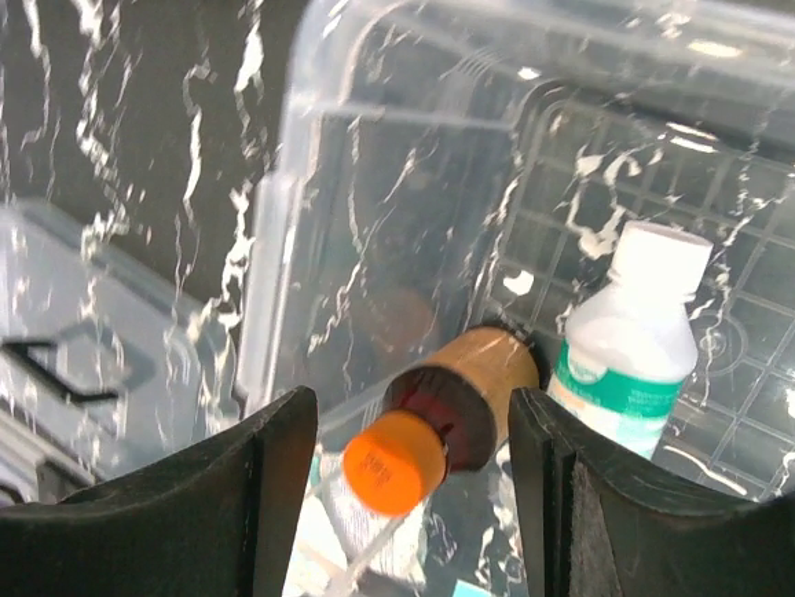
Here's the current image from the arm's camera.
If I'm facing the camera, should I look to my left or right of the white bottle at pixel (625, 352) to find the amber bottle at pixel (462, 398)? right
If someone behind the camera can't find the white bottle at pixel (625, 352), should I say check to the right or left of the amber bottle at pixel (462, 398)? right
